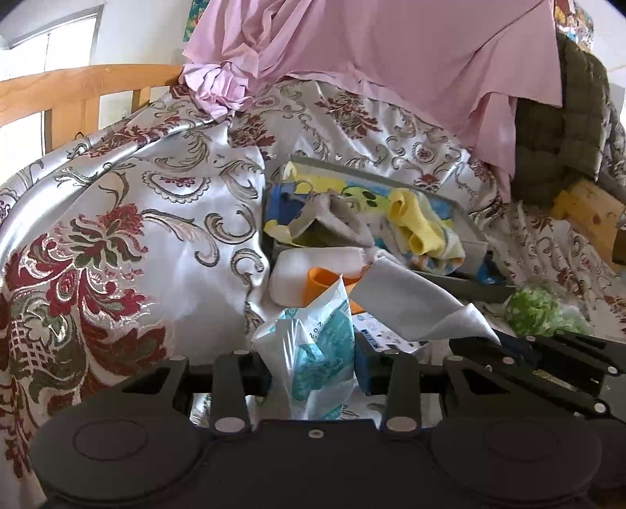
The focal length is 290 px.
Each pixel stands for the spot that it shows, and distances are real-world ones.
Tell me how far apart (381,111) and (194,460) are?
2.505ft

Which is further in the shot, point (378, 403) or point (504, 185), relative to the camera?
point (504, 185)

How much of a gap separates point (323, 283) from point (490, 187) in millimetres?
640

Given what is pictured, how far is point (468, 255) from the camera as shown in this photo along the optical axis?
1.127 ft

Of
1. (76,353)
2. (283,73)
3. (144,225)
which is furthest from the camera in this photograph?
(283,73)

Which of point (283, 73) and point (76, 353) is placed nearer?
point (76, 353)

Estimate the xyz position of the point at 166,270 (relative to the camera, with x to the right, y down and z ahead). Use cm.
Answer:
(-9.7, 0.0, 17.2)

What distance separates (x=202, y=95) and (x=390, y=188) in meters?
0.458

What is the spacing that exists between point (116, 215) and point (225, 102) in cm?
52.2

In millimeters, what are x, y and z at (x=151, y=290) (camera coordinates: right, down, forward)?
(-97, 12, 154)

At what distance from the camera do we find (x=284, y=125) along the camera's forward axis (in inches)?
20.56

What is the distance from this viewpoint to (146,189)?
20.8 centimetres

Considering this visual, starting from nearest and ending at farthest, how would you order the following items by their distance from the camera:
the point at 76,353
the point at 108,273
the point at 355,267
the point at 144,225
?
1. the point at 76,353
2. the point at 108,273
3. the point at 144,225
4. the point at 355,267

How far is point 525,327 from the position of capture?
307 mm

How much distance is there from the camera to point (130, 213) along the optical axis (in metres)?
0.180

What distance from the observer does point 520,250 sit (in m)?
0.560

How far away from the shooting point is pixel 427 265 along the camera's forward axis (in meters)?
0.327

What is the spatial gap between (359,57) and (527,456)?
3.427ft

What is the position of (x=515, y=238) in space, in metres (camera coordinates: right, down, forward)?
(0.497, -0.081, 0.611)

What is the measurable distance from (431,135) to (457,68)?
481 mm

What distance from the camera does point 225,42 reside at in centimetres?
74.2

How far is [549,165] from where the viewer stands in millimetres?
615

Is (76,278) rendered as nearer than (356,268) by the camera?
Yes
